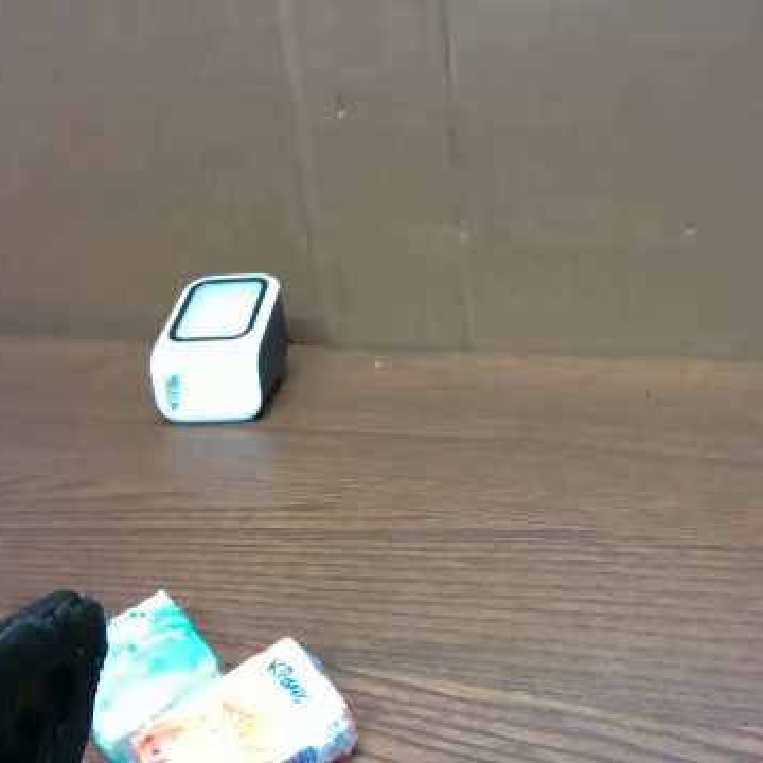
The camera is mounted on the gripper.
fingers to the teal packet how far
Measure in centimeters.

24.9 centimetres

